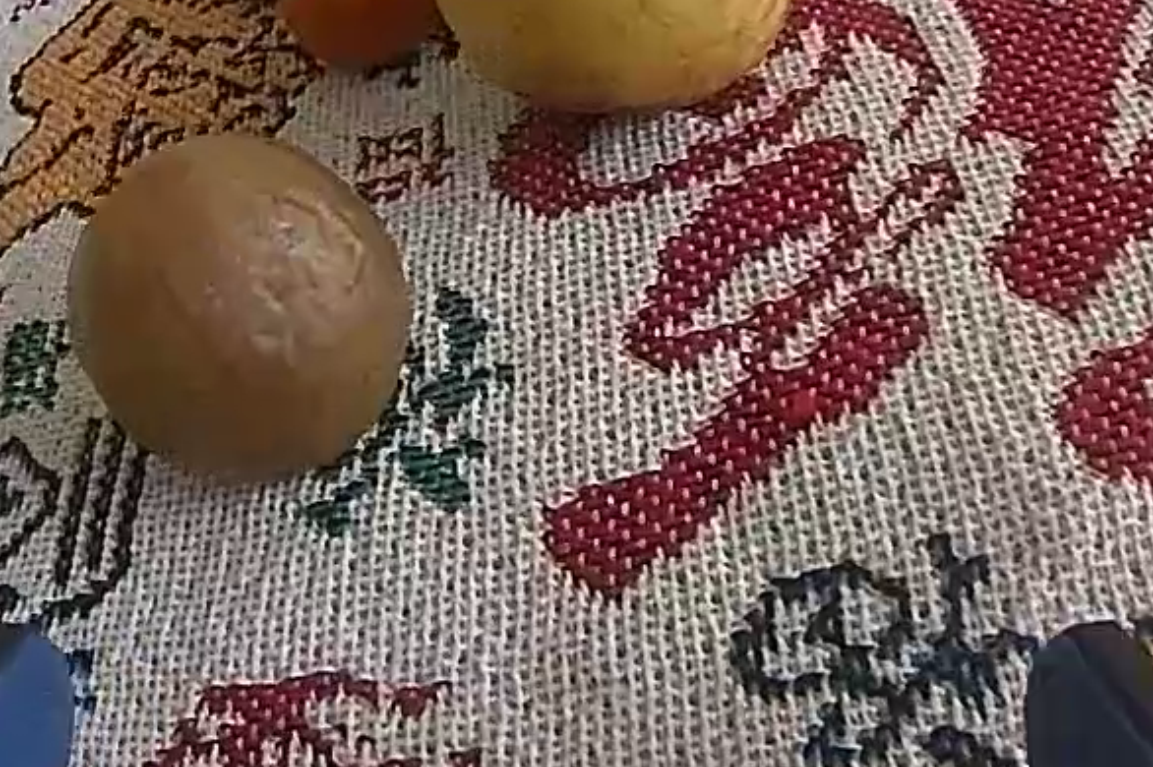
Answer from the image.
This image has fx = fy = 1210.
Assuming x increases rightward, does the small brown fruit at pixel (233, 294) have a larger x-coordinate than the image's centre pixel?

No

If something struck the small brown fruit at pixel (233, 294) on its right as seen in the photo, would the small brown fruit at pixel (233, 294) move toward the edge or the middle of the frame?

The edge

